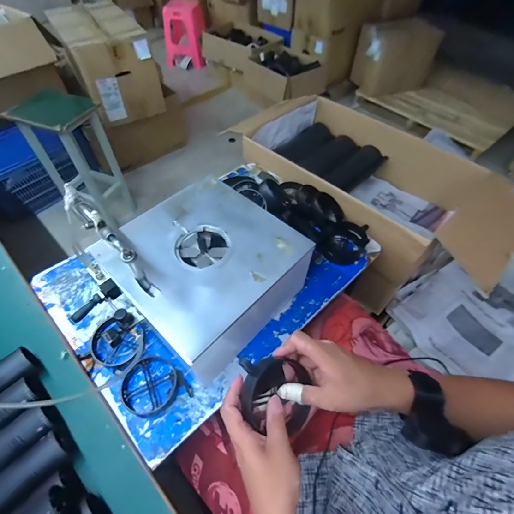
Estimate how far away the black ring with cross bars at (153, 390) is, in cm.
54.1
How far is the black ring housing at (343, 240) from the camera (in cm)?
72.6
